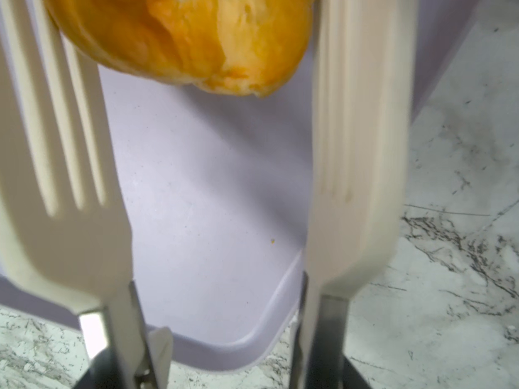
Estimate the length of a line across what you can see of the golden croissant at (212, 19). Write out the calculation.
True size ~ 6.4 cm
Edge pixels: (53, 19), (312, 19)
Size in pixels = 312 - 53 = 259 px
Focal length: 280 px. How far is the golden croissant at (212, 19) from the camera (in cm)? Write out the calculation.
Depth = focal length * true size / size in pixels = 280 * 6.4 / 259 = 6.9 cm
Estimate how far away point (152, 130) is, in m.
0.127
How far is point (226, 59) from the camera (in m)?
0.077
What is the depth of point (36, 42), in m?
0.063
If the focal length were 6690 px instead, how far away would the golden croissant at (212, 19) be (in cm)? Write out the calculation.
Depth = focal length * true size / size in pixels = 6690 * 6.4 / 259 = 165.3 cm
